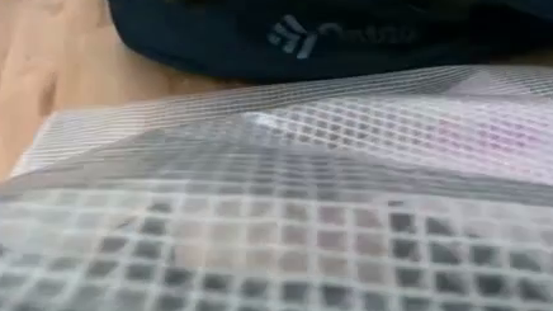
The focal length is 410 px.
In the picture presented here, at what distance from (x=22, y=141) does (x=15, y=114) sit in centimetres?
3.3

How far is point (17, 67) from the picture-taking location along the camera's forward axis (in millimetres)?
292

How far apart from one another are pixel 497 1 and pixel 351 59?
7.5 cm

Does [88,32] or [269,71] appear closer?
[269,71]

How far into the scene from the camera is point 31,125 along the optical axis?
0.784 feet

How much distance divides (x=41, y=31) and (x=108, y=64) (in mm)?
105

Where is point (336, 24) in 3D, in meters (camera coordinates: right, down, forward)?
(0.032, -0.070, 0.222)

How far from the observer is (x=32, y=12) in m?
0.364

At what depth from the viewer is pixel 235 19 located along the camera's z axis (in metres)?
0.222

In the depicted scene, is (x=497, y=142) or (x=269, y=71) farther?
(x=269, y=71)

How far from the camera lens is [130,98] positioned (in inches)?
9.80

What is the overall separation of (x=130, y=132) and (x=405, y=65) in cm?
16.1

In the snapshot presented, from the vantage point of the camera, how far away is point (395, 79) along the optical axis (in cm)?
23.7

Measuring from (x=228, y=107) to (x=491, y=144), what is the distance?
0.432 feet

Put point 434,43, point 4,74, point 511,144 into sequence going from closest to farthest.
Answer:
1. point 511,144
2. point 434,43
3. point 4,74

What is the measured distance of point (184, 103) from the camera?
239 mm

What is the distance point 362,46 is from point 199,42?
9.3 cm

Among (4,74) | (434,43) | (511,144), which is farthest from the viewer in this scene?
(4,74)

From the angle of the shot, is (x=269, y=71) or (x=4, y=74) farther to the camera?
(x=4, y=74)

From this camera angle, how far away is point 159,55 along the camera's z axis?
259 mm

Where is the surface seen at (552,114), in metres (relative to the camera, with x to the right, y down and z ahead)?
(0.125, -0.019, 0.197)

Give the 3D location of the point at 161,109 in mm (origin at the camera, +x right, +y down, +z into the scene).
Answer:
(-68, -27, 237)

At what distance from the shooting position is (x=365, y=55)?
236 millimetres
